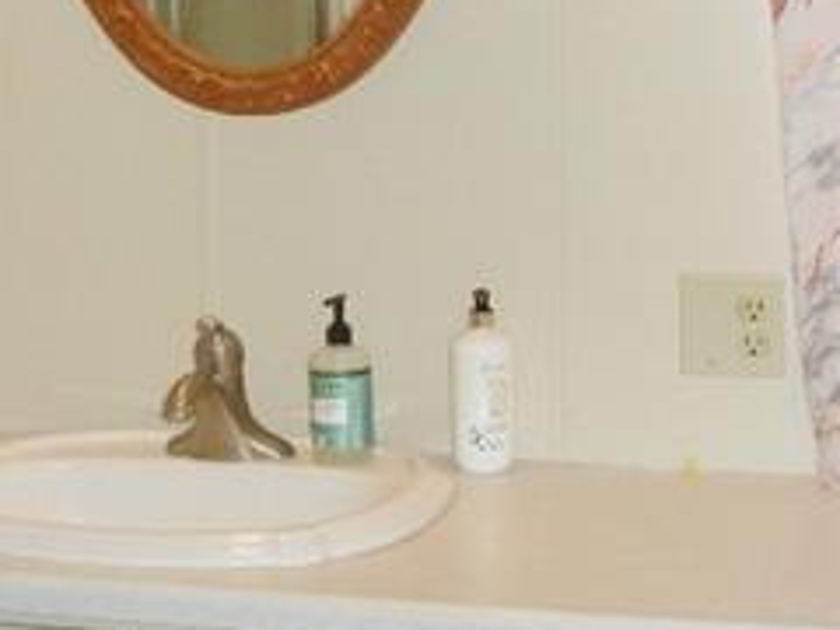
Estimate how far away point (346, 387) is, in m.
2.552
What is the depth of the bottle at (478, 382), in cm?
257.6
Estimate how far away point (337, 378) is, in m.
2.552
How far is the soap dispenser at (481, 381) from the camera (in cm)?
257.6
